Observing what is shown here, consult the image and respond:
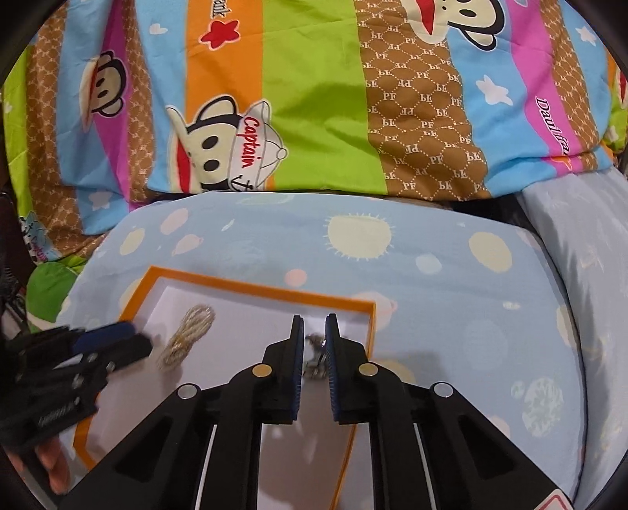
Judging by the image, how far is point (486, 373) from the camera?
0.423ft

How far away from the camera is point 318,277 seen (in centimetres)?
20.4

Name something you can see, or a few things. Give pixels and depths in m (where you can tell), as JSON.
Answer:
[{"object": "watch", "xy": [314, 349], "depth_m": 0.153}, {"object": "bracelet", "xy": [188, 334]}, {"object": "grey-blue pillow", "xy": [588, 255]}, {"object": "box floor", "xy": [251, 334], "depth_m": 0.176}]

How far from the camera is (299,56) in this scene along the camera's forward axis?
252 millimetres

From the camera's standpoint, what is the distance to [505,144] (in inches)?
8.39

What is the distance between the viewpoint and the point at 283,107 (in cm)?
28.9

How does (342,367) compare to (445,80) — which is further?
(445,80)

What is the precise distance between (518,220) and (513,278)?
0.121m

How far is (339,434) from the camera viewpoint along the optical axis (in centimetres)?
12.3

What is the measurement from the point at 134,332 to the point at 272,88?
34.1cm

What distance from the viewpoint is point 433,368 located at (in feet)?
0.464

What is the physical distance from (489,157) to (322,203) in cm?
21.2

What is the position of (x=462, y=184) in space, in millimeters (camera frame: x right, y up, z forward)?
(176, 95, 242)

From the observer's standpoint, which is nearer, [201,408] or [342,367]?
[201,408]

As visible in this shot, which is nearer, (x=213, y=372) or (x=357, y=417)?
(x=357, y=417)

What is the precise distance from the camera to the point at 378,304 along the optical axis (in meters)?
0.180

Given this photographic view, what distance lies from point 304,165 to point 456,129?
0.214m

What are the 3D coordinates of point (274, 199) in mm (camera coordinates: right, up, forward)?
(-49, 77, 283)
